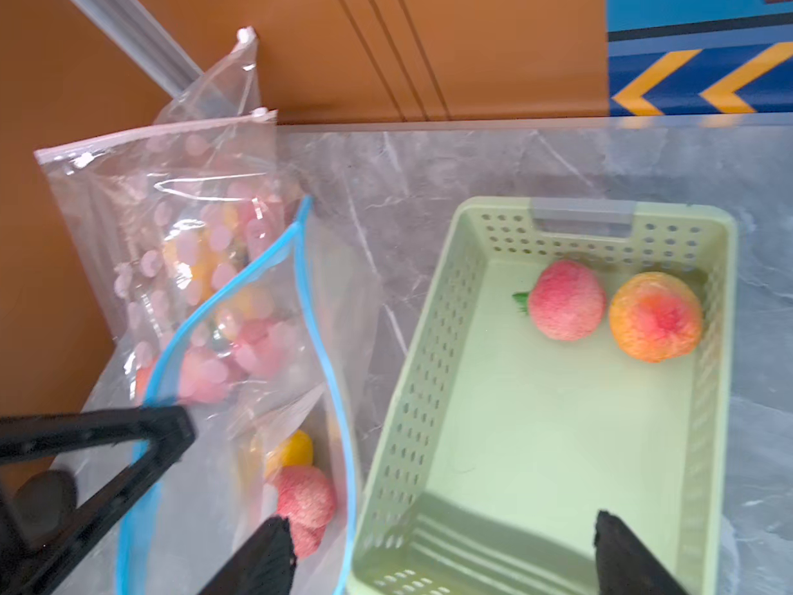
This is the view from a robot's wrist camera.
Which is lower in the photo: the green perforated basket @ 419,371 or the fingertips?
the fingertips
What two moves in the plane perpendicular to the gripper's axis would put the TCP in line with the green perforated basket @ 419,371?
left 2.0 centimeters and down 12.0 centimeters
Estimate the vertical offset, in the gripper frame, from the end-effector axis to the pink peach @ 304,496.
down 21.2 centimeters
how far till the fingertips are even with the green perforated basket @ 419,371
approximately 22.3 centimeters
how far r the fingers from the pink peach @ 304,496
approximately 30.6 centimeters
